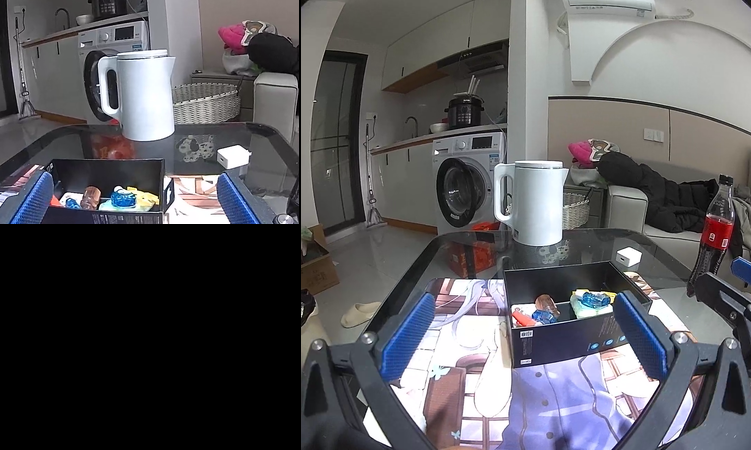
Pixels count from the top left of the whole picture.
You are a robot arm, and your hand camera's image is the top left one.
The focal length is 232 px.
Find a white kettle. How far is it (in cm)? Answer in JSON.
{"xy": [143, 96], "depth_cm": 56.5}
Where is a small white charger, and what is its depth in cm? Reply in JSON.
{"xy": [234, 154], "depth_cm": 41.9}
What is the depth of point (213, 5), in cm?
154.4
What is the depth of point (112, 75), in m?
0.673
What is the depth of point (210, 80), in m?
1.350
